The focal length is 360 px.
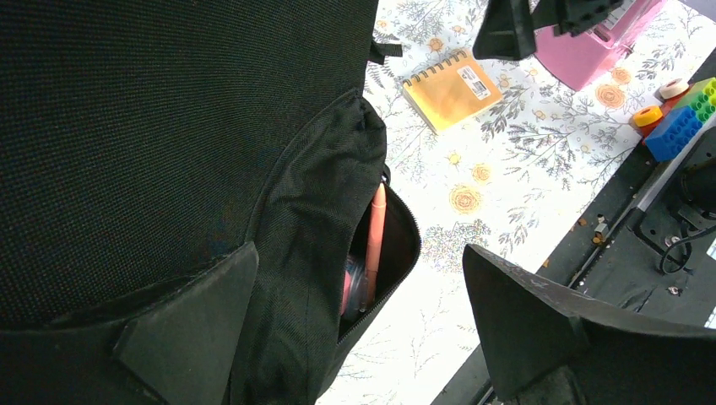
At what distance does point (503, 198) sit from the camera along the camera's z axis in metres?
0.420

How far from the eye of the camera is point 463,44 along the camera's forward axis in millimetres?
497

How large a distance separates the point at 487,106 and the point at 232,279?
0.417 metres

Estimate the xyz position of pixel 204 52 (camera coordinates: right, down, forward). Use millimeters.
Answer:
(-53, -53, 124)

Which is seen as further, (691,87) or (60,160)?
(691,87)

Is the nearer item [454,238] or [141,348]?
[141,348]

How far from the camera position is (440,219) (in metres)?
0.407

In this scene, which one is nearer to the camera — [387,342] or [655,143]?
[387,342]

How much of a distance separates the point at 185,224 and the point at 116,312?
71 mm

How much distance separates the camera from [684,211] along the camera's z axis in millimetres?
411

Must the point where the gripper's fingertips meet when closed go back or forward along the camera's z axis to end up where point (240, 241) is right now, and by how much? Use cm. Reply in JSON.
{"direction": "forward", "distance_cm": 4.2}

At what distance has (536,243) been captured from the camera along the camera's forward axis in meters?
0.403

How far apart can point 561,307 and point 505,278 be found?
0.078 feet

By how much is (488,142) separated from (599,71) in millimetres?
174

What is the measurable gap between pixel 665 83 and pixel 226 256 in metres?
0.612

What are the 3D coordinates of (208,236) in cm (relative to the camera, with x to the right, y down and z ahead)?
(-6.9, 1.4, 16.6)

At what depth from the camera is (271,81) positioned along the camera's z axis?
0.166 meters

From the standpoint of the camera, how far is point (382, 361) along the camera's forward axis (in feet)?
1.162

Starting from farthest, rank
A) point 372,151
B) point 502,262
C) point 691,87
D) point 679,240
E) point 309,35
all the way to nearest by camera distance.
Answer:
1. point 691,87
2. point 679,240
3. point 372,151
4. point 309,35
5. point 502,262

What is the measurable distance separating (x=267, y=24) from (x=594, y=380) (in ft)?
0.502

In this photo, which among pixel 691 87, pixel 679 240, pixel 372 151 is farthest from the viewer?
pixel 691 87

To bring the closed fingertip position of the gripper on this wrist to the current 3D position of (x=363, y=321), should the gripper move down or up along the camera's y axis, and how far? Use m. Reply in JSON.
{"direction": "down", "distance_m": 0.061}

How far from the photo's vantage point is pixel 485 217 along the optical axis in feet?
1.348

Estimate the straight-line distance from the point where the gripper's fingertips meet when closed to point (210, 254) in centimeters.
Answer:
7.2

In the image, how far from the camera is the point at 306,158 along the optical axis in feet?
0.742

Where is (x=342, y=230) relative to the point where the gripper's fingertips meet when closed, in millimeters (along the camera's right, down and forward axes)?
(-7, -5, 50)

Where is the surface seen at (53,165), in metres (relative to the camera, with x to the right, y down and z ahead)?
(-0.078, -0.010, 0.091)
